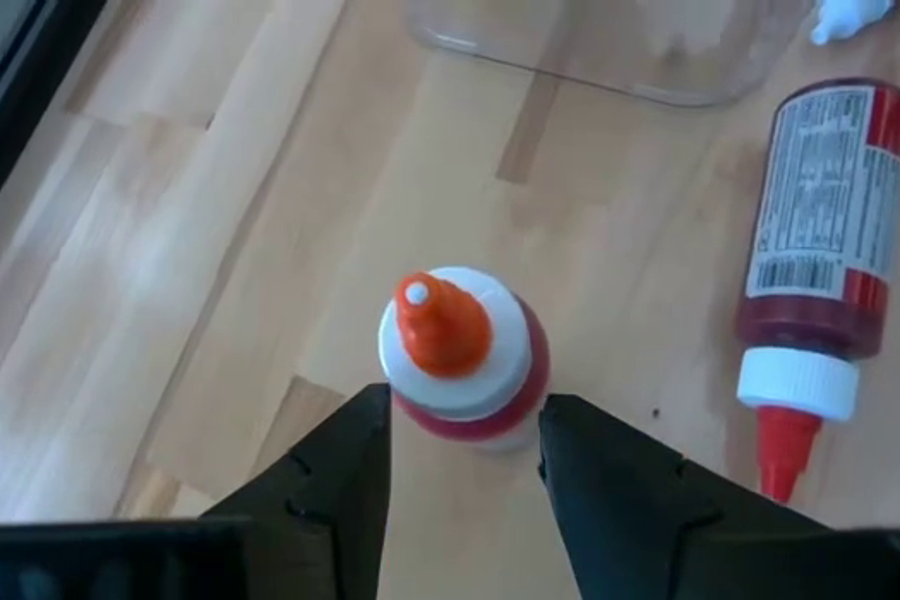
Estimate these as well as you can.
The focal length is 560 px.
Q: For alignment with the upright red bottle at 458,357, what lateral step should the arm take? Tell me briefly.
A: Best guess: 0.4 centimetres left.
